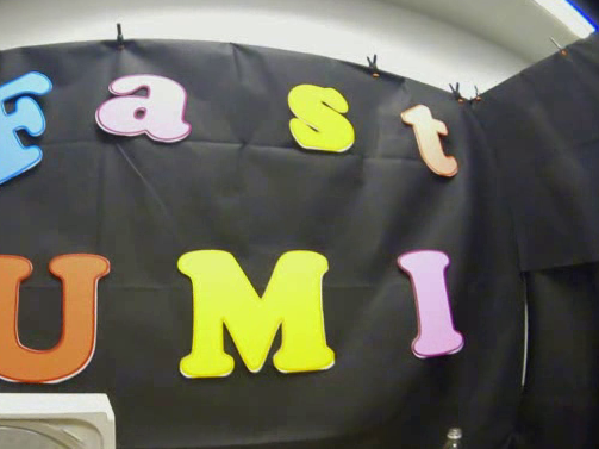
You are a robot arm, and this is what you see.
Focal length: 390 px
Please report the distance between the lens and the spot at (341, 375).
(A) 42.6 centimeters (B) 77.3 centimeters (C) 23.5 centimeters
(B)
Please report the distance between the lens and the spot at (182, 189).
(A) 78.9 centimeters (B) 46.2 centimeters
(A)
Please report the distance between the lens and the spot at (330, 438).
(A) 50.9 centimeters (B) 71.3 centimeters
(B)
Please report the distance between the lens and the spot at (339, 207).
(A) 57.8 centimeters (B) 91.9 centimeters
(B)
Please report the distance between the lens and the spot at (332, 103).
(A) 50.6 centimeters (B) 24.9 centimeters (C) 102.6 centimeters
(C)
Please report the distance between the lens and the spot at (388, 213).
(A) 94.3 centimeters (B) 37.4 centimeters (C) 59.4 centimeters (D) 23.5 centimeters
(A)
